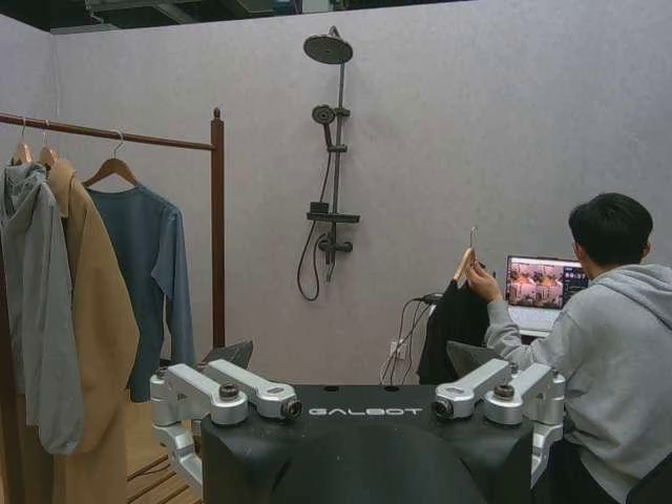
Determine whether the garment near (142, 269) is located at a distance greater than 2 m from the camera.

nope

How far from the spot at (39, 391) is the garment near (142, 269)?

Measured point to point, the garment near (142, 269) and the spot at (39, 391) are 0.43 m apart.

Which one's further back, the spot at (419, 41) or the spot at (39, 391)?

In terms of distance to the camera, between the spot at (419, 41) and the spot at (39, 391) the larger belongs to the spot at (419, 41).

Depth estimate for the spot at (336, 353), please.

Looking through the camera, the spot at (336, 353) is about 2.38 m away.

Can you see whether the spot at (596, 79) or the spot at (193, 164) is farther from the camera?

Of the spot at (596, 79) and the spot at (193, 164), the one sitting further away is the spot at (193, 164).

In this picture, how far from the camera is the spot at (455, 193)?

Relative to the camera, the spot at (455, 193) sits at a depth of 2.07 m.

